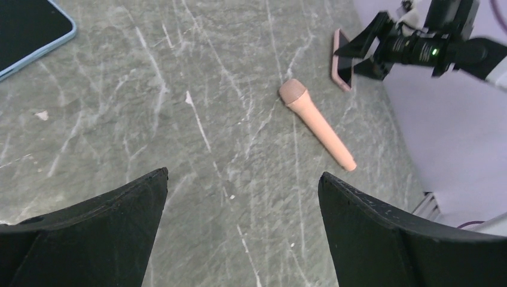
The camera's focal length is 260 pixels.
### In the photo, does the phone case at (58, 42) appear to the left of the hand?
Yes

### Is the gripper currently to the right of the blue-cased phone, so that it must move left?
Yes

